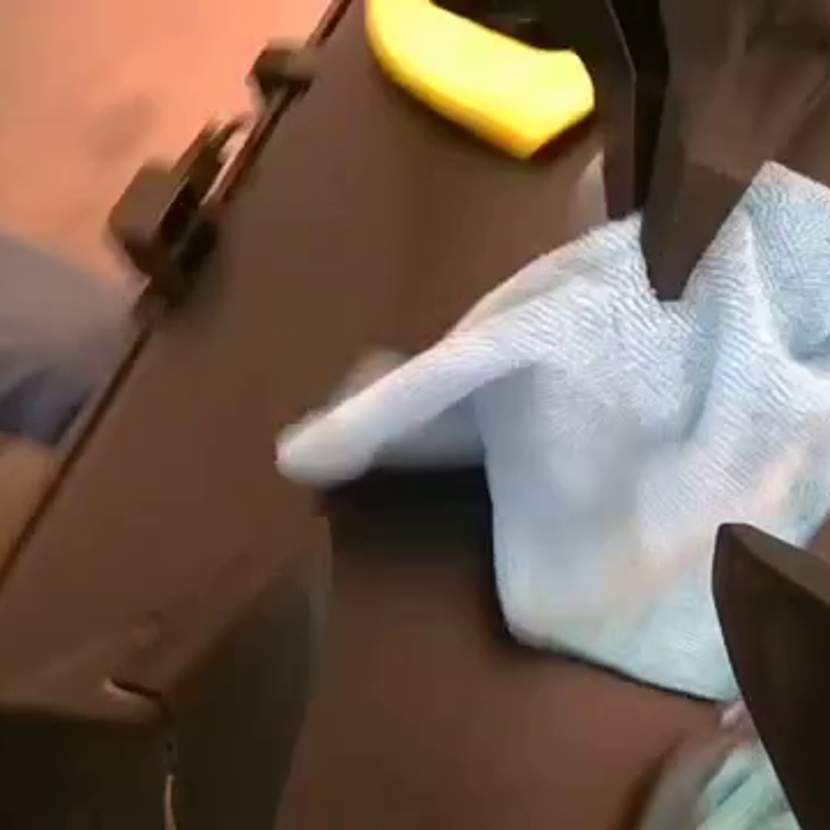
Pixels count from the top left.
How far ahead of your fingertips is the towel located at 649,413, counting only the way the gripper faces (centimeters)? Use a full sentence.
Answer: Along where the gripper points, the separation between its tips and the towel located at 649,413 is 10.7 cm.
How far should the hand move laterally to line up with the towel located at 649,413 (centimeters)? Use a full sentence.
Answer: For the fingers to line up with the towel located at 649,413, the hand should shift 4.5 cm to the right.
